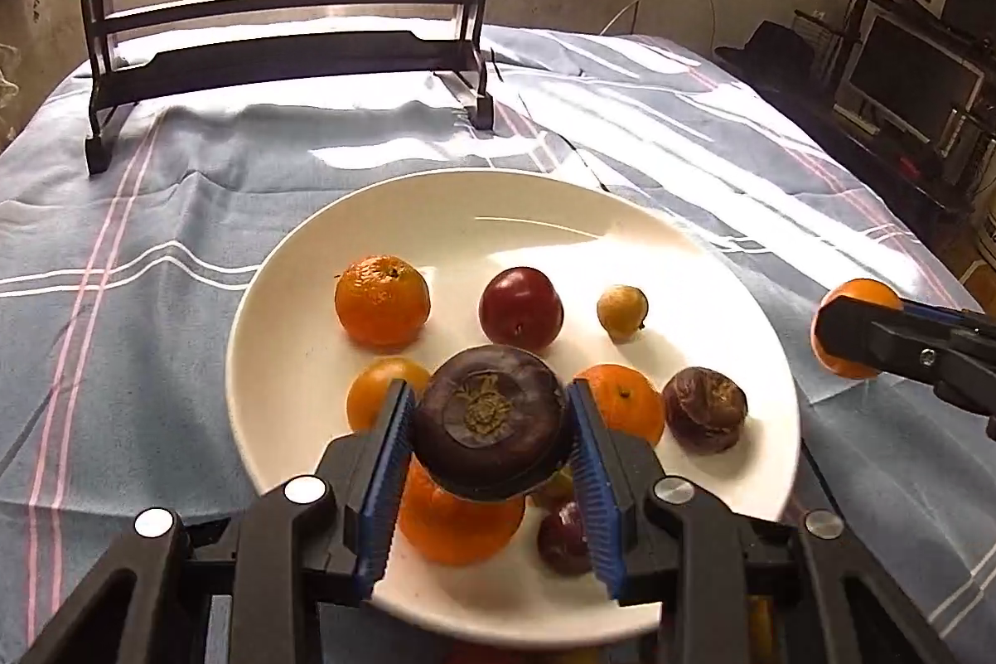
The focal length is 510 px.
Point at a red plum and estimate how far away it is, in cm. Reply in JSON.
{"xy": [521, 307], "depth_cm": 22.4}
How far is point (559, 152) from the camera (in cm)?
40.9
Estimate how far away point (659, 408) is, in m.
0.19
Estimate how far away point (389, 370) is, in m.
0.18
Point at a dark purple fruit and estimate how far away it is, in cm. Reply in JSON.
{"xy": [489, 425], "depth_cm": 10.5}
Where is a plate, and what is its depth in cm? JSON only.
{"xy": [494, 215], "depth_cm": 30.1}
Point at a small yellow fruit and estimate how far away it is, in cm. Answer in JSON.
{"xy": [623, 311], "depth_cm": 24.6}
